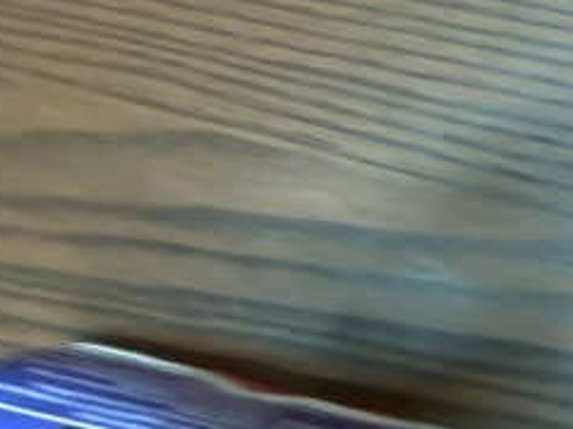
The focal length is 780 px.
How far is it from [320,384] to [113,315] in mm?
56

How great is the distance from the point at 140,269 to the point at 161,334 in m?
0.02

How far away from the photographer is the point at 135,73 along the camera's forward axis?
20.4 cm

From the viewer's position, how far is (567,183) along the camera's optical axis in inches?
6.81

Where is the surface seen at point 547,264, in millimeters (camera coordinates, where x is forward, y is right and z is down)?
(173, 58, 11)

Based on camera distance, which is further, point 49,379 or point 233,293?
point 233,293

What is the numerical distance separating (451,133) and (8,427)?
113 millimetres

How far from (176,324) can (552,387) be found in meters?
0.09

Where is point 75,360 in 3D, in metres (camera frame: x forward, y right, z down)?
(0.155, -0.042, 0.029)

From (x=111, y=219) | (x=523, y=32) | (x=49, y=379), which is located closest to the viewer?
(x=49, y=379)

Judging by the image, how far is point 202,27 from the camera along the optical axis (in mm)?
200

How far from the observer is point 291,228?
0.19m

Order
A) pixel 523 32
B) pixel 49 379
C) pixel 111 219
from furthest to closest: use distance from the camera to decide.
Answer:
pixel 111 219 → pixel 523 32 → pixel 49 379

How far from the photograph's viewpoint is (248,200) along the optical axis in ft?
0.63

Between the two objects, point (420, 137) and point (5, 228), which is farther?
point (5, 228)

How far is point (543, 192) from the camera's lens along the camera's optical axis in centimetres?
17.4

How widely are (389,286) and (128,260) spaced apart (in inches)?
2.65

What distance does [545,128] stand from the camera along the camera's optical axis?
0.576 ft

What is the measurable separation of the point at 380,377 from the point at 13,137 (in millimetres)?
117

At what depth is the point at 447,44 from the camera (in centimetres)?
18.3

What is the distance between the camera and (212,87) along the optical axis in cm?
19.8

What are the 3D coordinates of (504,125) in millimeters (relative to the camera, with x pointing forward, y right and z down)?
(178, 50, -20)
